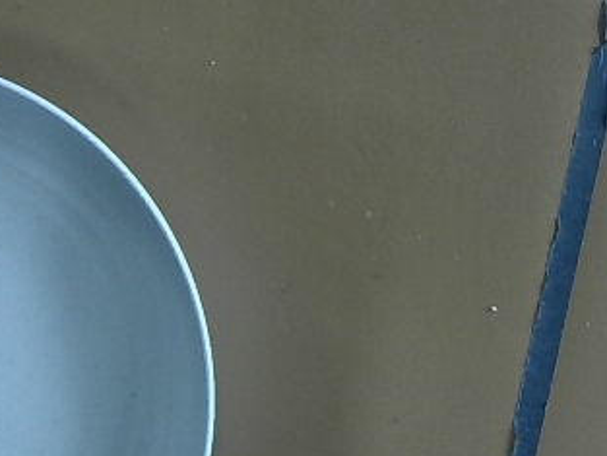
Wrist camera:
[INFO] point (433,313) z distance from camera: 32.0 centimeters
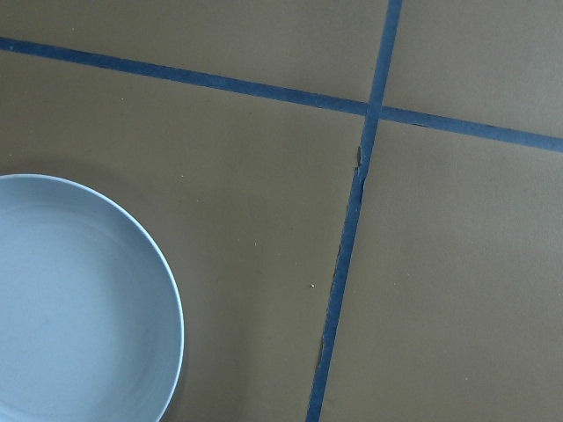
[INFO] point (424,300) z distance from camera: 31.3 centimeters
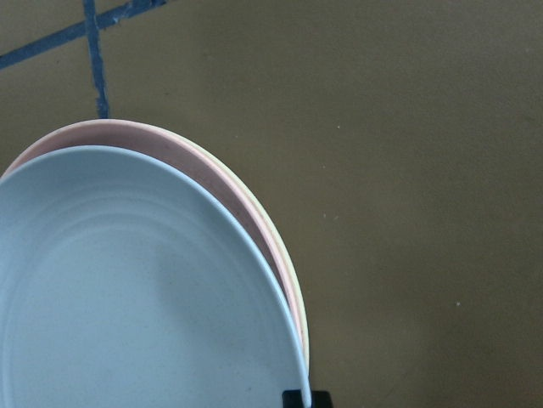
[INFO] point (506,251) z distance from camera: 17.4 centimeters
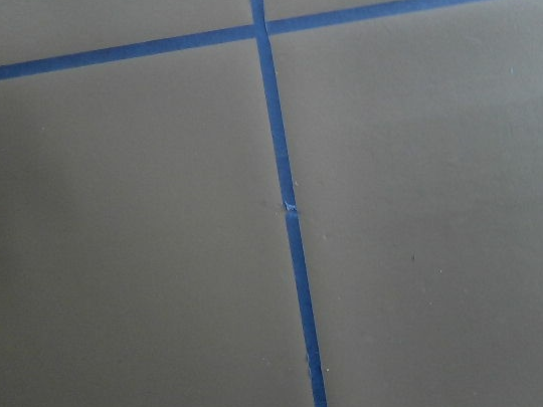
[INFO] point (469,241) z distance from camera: 35.2 centimeters
